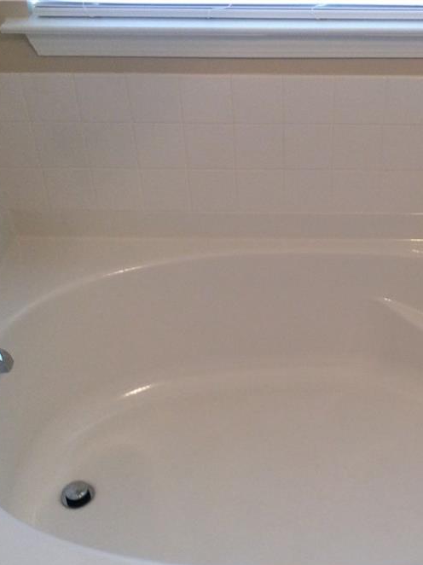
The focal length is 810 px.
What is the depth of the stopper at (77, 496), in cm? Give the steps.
Opposite edges: (60, 494), (94, 494)
True size ≈ 7.7 cm
Apparent size = 94 − 60 = 34 px
Depth = focal length × true size / apparent size = 810 × 7.7 / 34 = 183.4 cm
